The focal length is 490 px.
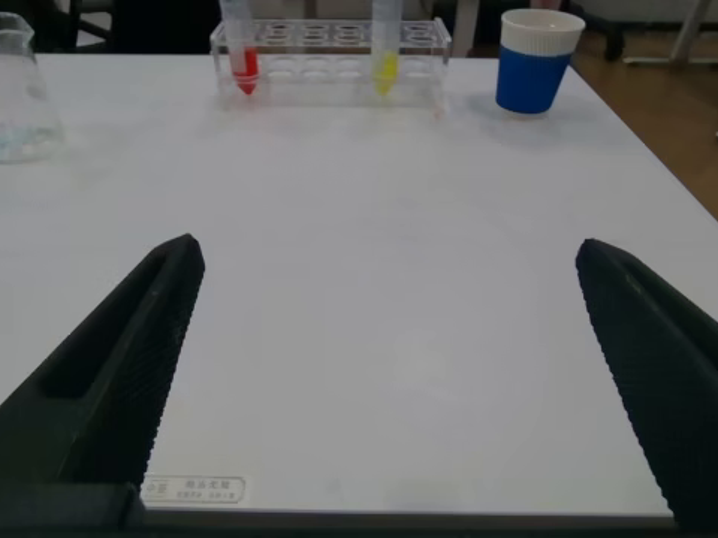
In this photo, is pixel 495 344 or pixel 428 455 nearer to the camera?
pixel 428 455

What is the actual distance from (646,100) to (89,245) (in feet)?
8.685

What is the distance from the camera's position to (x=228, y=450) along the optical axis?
0.237 meters

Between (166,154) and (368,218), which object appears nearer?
(368,218)

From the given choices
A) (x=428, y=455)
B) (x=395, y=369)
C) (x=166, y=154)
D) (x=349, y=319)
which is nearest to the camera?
(x=428, y=455)

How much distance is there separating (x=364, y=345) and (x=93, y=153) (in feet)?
1.103

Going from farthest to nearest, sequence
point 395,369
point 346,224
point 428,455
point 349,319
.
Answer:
point 346,224, point 349,319, point 395,369, point 428,455

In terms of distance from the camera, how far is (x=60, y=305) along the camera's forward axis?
305 millimetres

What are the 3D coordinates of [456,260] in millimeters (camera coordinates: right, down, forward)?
(69, -6, 344)

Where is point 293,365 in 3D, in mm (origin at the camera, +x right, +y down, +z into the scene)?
(-37, 55, 276)

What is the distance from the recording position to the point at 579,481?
0.229 metres

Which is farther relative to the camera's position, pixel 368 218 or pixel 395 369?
pixel 368 218

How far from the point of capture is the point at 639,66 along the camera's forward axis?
2.663 m

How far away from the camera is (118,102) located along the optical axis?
1.744 ft

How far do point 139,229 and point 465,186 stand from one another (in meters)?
0.265

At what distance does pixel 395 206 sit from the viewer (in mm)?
391

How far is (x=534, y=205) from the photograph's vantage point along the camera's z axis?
396 millimetres

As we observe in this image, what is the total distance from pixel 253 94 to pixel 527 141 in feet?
0.955

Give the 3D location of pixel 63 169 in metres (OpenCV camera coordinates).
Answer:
(-0.262, -0.088, 0.426)

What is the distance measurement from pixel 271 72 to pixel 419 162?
0.199 meters

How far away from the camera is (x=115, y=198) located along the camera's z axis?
0.396 m

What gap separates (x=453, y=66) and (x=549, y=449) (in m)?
0.515

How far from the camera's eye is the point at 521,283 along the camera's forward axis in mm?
329
